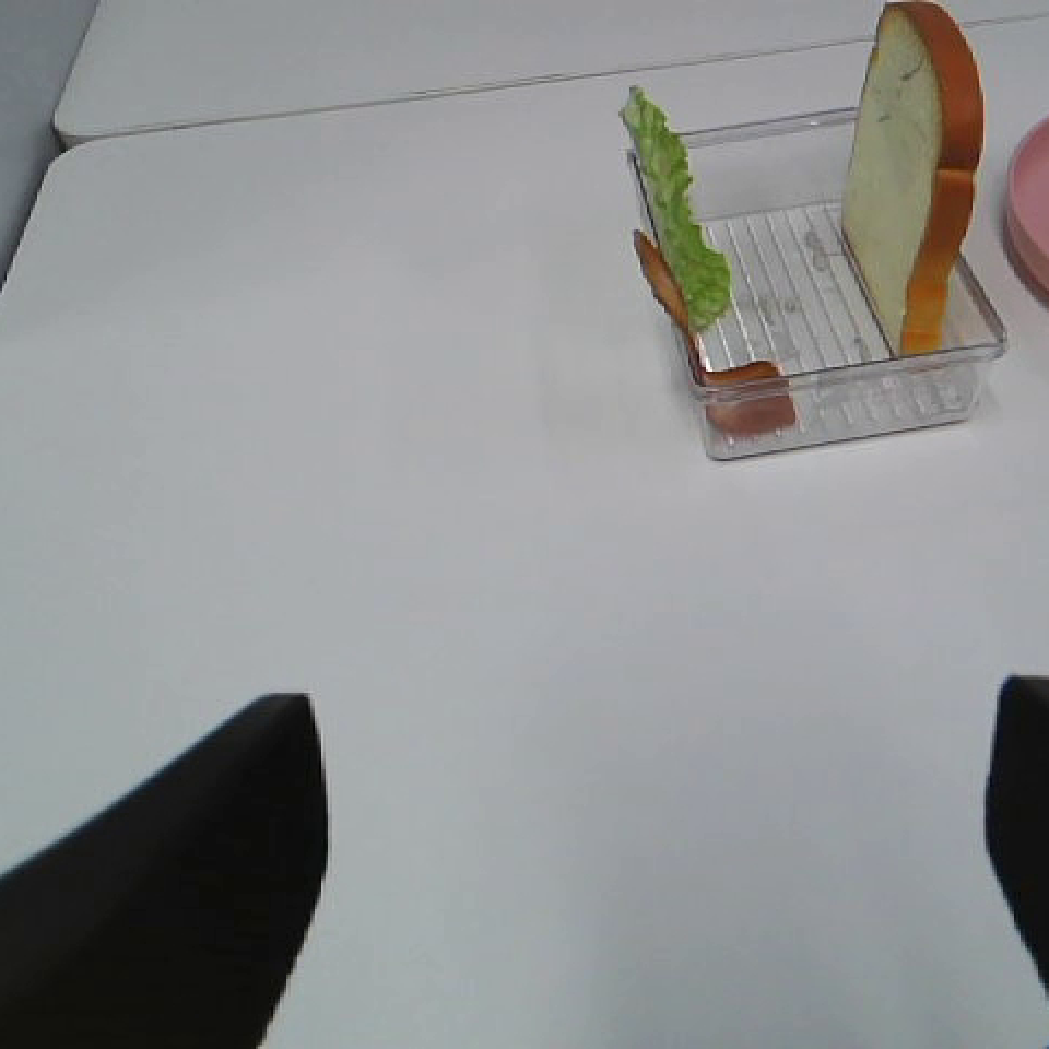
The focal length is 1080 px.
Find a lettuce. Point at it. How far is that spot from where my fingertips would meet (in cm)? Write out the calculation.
Where the fingertips would meet: at (649, 760), depth: about 12.1 cm
Lettuce: at (700, 267), depth: about 50.7 cm
Ahead = object depth - fingertip depth = 50.7 - 12.1 = 38.6 cm
Right of the fingertips: about 2.4 cm
Down from the fingertips: about -13.0 cm
Straight-line distance = sqrt(ahead^2 + right^2 + down^2) = sqrt(38.6^2 + 2.4^2 + (-13.0)^2) = 40.8 cm
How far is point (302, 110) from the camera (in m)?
0.682
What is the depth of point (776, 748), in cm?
38.5
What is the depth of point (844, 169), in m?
0.580
